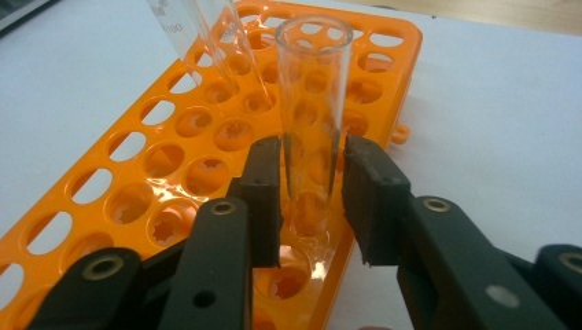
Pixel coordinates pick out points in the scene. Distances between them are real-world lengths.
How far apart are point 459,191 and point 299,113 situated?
13.8 centimetres

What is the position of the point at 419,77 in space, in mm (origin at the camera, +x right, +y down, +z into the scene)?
(93, -63, 215)

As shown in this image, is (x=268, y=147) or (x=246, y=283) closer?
(x=246, y=283)

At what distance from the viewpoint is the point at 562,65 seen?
20.6cm

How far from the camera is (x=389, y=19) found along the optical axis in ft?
0.567

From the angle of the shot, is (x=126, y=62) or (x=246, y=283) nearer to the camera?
(x=246, y=283)

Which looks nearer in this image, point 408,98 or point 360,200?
point 360,200

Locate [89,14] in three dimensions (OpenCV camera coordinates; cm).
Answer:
(-21.0, -15.7, 31.0)

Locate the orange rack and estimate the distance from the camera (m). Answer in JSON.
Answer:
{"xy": [170, 171], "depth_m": 0.129}

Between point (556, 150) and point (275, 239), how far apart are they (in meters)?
0.183

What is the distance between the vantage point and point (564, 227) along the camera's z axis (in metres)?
0.144

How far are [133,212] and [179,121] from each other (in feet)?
0.153

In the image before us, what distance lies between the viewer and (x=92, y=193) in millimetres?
182

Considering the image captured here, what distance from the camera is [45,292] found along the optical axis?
0.102m

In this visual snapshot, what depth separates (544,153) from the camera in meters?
0.169

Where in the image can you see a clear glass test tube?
[312, 103]

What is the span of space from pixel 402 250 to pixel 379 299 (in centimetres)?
7.4

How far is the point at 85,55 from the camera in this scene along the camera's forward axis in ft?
0.880

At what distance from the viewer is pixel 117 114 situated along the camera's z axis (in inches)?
8.70
